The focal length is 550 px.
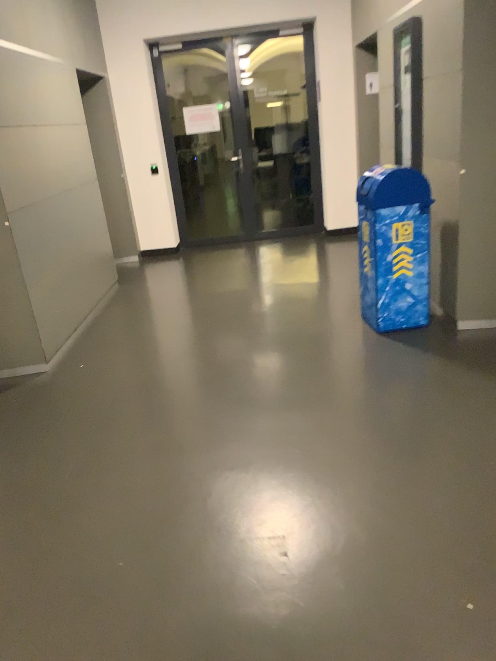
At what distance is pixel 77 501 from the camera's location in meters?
2.37

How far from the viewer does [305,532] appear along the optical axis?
6.64 ft

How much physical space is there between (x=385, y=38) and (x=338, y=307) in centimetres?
244

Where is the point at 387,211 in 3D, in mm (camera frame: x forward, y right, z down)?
(3430, 883, -700)

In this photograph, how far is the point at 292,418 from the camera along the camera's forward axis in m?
2.80

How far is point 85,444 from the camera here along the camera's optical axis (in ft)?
9.19

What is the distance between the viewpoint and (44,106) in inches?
160

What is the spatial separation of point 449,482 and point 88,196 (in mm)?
3944

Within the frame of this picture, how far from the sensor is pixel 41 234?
381cm

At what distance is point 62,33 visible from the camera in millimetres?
4656

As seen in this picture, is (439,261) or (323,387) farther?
(439,261)

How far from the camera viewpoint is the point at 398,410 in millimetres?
2734

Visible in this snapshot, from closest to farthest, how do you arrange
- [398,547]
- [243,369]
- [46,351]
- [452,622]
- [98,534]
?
[452,622]
[398,547]
[98,534]
[243,369]
[46,351]

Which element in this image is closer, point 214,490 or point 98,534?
point 98,534

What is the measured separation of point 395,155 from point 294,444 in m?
3.12

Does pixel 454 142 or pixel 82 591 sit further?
pixel 454 142

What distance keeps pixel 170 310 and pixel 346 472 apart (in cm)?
267

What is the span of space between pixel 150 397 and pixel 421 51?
2956 mm

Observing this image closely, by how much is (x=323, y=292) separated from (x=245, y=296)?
67cm

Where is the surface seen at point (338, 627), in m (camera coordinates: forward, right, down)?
(1.64, 0.27, 0.91)

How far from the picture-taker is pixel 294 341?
3734 millimetres

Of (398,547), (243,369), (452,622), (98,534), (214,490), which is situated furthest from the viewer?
(243,369)

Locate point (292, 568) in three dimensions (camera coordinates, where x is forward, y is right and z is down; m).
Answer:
(1.87, 0.15, 0.84)
